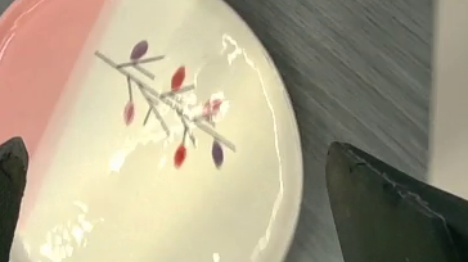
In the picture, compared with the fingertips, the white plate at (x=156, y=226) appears lower.
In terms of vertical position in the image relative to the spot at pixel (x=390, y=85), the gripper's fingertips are further down.
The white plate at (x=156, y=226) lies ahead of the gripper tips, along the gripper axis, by 3.8 centimeters.
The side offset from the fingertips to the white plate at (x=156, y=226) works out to 1.6 centimeters to the left.
